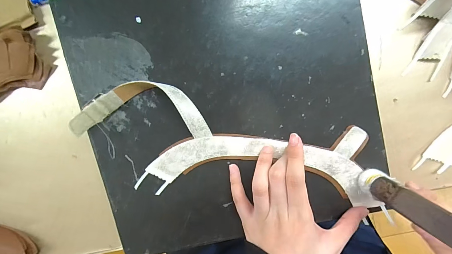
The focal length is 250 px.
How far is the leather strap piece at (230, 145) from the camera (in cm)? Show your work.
Edges: (72, 133), (384, 203)
Real size ≈ 33.0 cm
Apparent size = sqrt((384 - 72)^2 + (203 - 133)^2) = 320 px
Depth = focal length * real size / apparent size = 250 * 33.0 / 320 = 25.8 cm
